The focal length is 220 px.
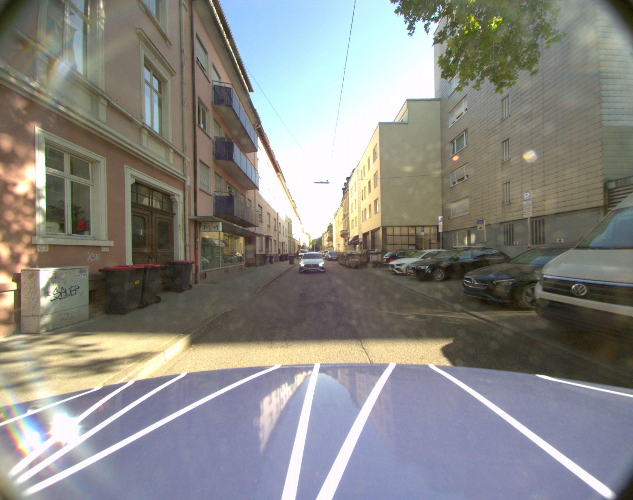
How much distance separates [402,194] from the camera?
70.7 feet

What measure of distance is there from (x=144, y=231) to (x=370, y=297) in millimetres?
8649

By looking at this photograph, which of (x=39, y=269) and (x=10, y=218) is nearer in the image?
(x=10, y=218)

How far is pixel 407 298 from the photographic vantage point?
756 cm

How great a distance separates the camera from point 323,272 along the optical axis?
14919 millimetres

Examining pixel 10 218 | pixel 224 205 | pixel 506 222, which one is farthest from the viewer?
pixel 506 222

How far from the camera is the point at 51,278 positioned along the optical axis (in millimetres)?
3891

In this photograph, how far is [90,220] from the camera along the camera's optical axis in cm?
510

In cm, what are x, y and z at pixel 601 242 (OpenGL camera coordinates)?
(496, 18, -388)

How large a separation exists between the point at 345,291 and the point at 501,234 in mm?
13057

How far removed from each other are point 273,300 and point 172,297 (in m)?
3.30

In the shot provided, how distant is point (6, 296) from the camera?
140 inches

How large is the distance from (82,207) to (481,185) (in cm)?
2130

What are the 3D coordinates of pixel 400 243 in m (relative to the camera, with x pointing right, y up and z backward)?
(8.16, 0.92, -21.94)

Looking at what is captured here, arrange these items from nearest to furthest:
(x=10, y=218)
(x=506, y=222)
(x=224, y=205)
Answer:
(x=10, y=218) → (x=224, y=205) → (x=506, y=222)

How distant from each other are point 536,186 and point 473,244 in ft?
19.8

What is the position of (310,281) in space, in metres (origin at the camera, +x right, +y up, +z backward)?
(-0.42, -1.55, -11.79)

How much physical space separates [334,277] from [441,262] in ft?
18.5

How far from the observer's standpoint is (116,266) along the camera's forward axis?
18.5 ft

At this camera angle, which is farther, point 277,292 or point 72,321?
point 277,292

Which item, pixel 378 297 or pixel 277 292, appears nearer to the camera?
pixel 378 297

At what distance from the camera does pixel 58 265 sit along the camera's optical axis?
14.3 feet

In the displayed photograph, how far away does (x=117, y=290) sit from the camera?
482cm
